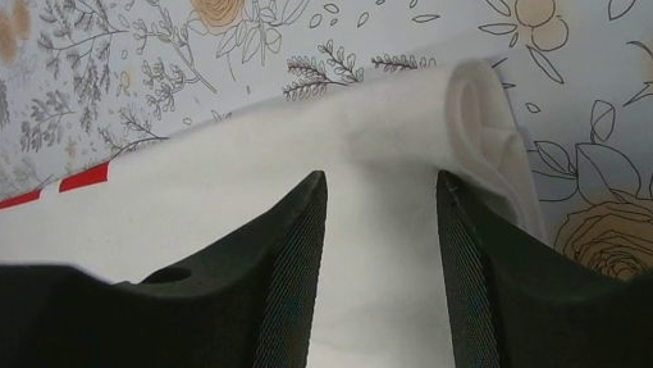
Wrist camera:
### From the camera's view, does the red strip at (96, 175) sit to the right or to the left of the white cloth at (380, 137)?
left

### Would advancing the gripper 160 mm along its pointing direction leave the fingertips short of the point level with the red strip at (96, 175)?
no

